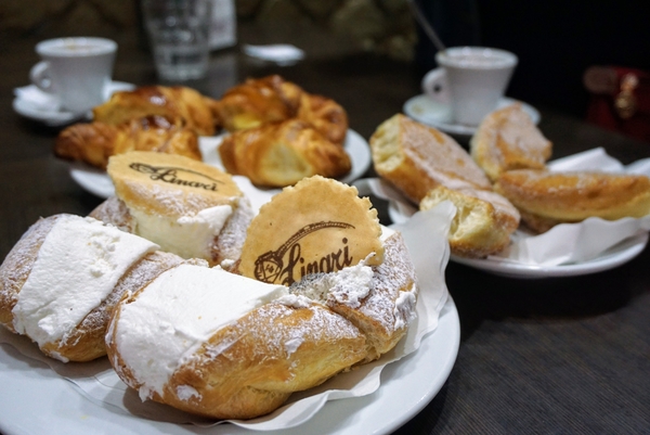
Operator: Which of the two, the round wafer biscuit at x=311, y=232 or the white ceramic plate at x=213, y=158, is further from the camera?
A. the round wafer biscuit
B. the white ceramic plate
Robot: B.
Operator: How far does the camera sit from the croissant at x=125, y=140?
A. 15.0 centimeters
B. 29.1 centimeters
C. 56.8 centimeters
D. 110.7 centimeters
Robot: C.
Operator: Let me know the depth of the filled bun pastry at x=269, y=309.
A. 56.5 centimeters
B. 34.5 centimeters
C. 92.5 centimeters
Robot: B.
Operator: how far away is the surface at x=250, y=356 from the camera in this shot
A. 33.5 centimeters
B. 20.0 centimeters
Robot: A.
Operator: How far is it from the filled bun pastry at x=269, y=309 over to the white ceramic plate at x=213, y=158?
A. 27.0 centimeters
B. 270.7 centimeters
C. 125.5 centimeters
D. 58.2 centimeters
Robot: A.
Operator: If I'm looking through this camera, how far away is the cream-filled pastry at x=178, y=204?
A. 84.8 centimeters
B. 42.0 centimeters
C. 20.8 centimeters
D. 171.0 centimeters
Robot: B.
Operator: Give the depth of the surface at x=360, y=299 relative to the camera.
A. 36.0 centimeters
B. 58.5 centimeters
C. 13.7 centimeters
D. 22.2 centimeters
Robot: A.
